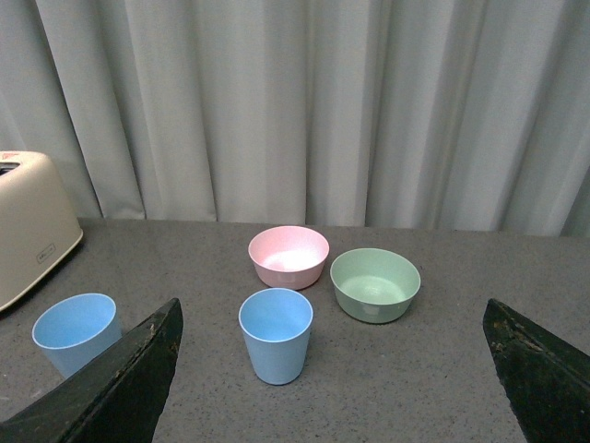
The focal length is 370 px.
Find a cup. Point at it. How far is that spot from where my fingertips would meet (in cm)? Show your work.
Where the fingertips would meet: pixel (324, 308), depth ≈ 10.0 cm
Cup: pixel (275, 316), depth ≈ 42.7 cm
Forward = object depth − fingertip depth = 42.7 − 10.0 = 32.7 cm
Right of the fingertips ≈ -3.1 cm
Down from the fingertips ≈ 8.2 cm
Distance = √(forward² + right² + down²) = √(32.7² + (-3.1)² + 8.2²) = 33.9 cm
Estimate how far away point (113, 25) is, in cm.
55.5
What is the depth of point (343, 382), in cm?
40.5
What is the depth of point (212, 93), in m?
0.593
